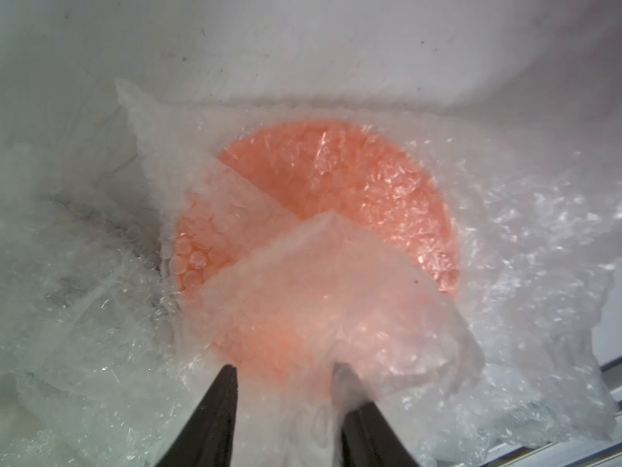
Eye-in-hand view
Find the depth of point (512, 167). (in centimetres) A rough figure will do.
Roughly 13 centimetres from the viewpoint.

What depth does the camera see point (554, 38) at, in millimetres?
Roughly 115 millimetres from the viewpoint.

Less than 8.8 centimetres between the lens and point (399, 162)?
no

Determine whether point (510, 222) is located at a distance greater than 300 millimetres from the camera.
no

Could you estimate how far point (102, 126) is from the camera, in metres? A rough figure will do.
The depth is 0.14 metres.

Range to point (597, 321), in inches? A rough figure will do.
Point (597, 321) sits about 6 inches away.

